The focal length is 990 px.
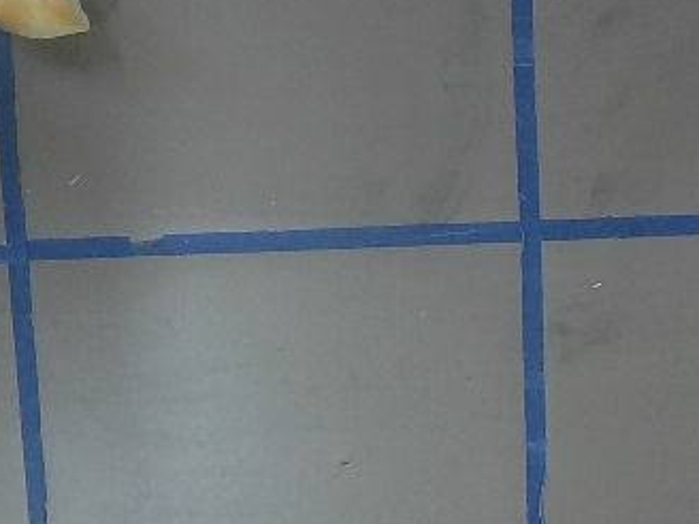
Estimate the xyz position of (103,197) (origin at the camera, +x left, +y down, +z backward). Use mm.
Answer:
(116, -31, -490)

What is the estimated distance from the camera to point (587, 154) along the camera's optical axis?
454 mm

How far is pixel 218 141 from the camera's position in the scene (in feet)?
1.572

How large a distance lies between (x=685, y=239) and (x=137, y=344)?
0.878 ft

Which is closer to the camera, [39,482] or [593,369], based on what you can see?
[593,369]

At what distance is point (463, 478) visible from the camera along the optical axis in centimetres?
47.4

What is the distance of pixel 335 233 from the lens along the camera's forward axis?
474 mm

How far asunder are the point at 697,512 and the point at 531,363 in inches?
4.33

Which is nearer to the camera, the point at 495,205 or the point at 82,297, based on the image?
the point at 495,205

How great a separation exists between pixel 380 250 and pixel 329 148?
54 mm

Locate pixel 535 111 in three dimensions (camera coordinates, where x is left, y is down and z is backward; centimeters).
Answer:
(-8.7, -7.0, -45.6)

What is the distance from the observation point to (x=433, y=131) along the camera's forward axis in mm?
464

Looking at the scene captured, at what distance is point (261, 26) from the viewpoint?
472 millimetres

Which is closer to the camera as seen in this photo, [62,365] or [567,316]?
[567,316]

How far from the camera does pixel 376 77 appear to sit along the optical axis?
46.6 centimetres

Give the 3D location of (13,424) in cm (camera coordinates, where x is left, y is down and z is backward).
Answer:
(16.3, 8.0, -50.5)

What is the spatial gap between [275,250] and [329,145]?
0.056 m

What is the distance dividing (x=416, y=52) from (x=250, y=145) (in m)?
0.090

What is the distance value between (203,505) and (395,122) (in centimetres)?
21.0

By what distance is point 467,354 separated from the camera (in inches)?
18.48

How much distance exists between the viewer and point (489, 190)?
0.462 m
